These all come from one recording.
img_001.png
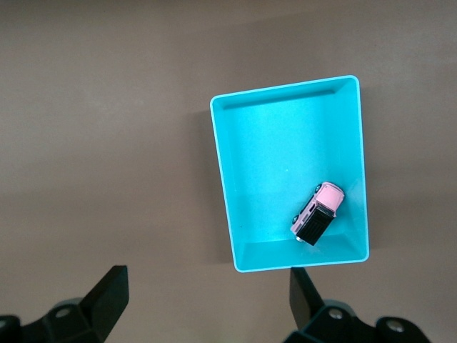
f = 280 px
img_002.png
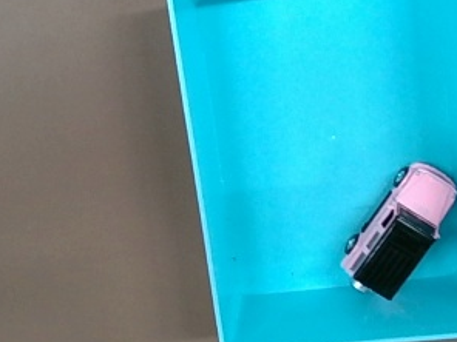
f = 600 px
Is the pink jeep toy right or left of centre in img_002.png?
Right
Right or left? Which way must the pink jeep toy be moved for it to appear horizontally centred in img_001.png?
Left
